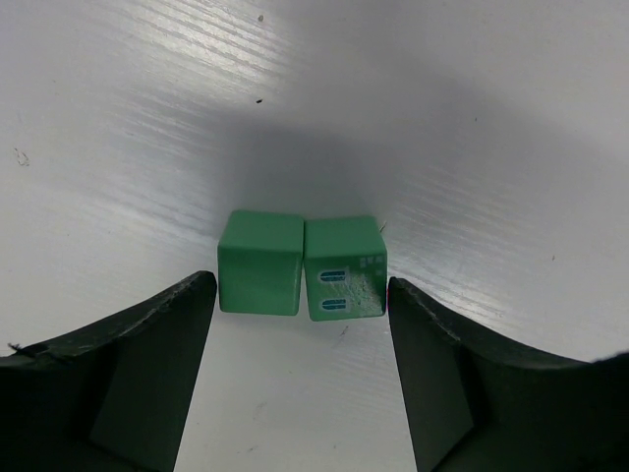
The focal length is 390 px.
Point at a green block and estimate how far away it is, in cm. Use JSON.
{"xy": [260, 245], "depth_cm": 13.4}
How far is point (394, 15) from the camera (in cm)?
12.6
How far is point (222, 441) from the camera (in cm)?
22.7
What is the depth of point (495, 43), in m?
0.130
